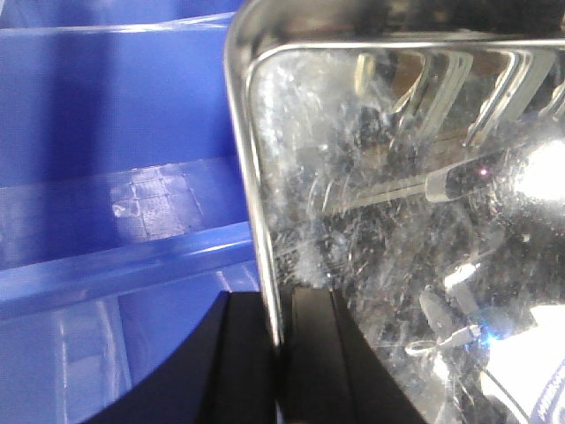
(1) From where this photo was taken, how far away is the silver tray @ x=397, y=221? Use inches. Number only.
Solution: 6.5
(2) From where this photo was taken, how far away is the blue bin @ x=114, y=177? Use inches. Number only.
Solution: 19.9
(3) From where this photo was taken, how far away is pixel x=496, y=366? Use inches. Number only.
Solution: 7.4
